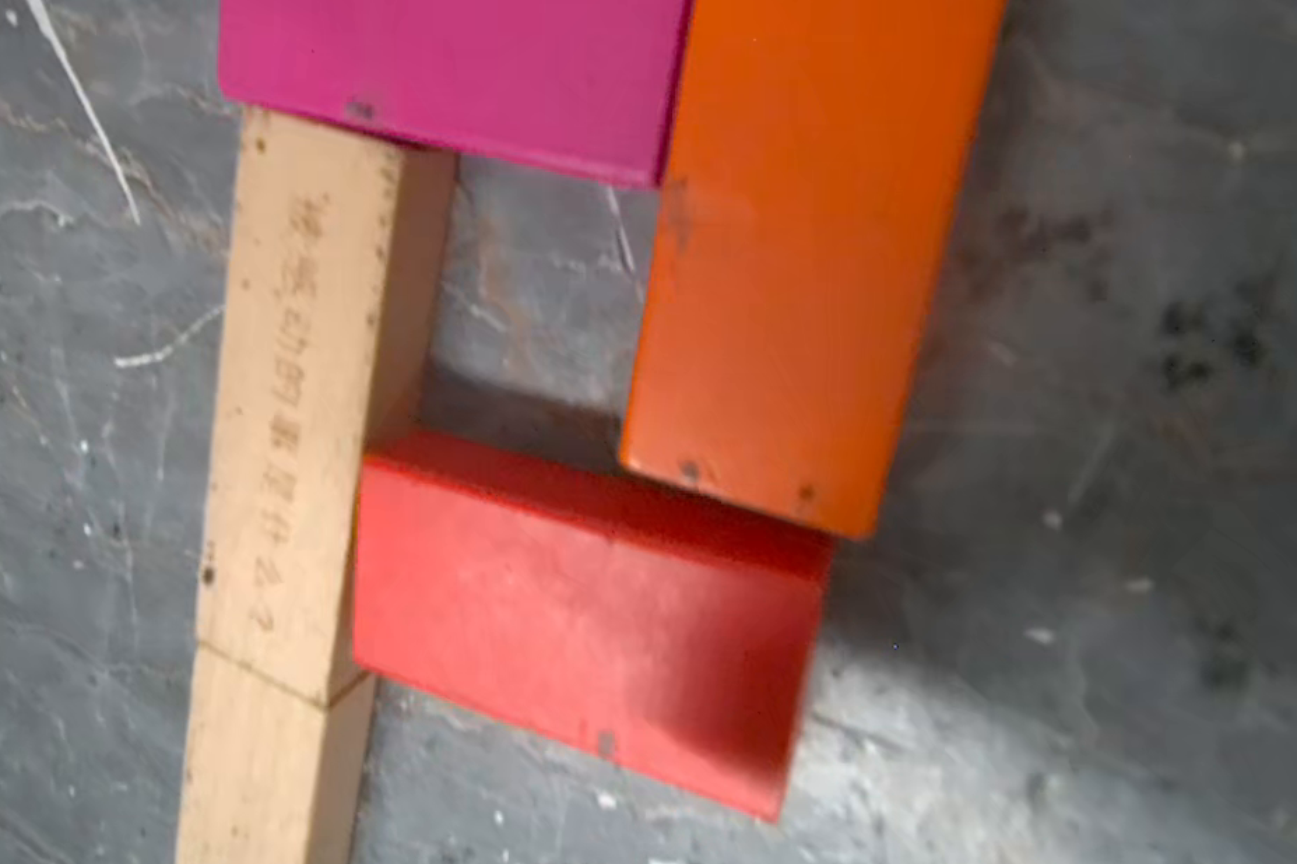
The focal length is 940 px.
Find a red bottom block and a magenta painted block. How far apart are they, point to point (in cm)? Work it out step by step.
Red bottom block: at (590, 606), depth ≈ 11.3 cm
Magenta painted block: at (459, 6), depth ≈ 10.4 cm
Offset in the image plane ≈ 6.6 cm
Depth offset = 11.3 - 10.4 = 0.9 cm
Distance = √(offset in the image plane² + depth offset²) = √(6.6² + 0.9²) = 6.7 cm
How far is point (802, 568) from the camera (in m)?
0.10
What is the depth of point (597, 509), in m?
0.11
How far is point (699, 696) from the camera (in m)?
0.11
